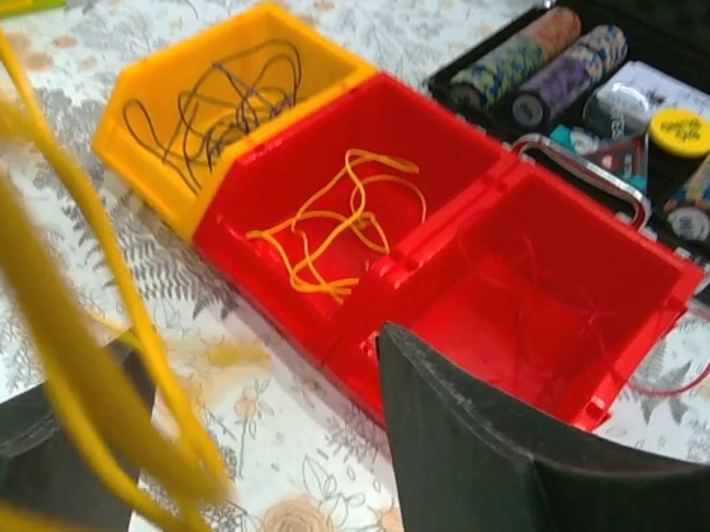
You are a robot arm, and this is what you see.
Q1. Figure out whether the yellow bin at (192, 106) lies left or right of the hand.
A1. left

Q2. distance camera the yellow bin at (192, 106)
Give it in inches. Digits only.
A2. 18.3

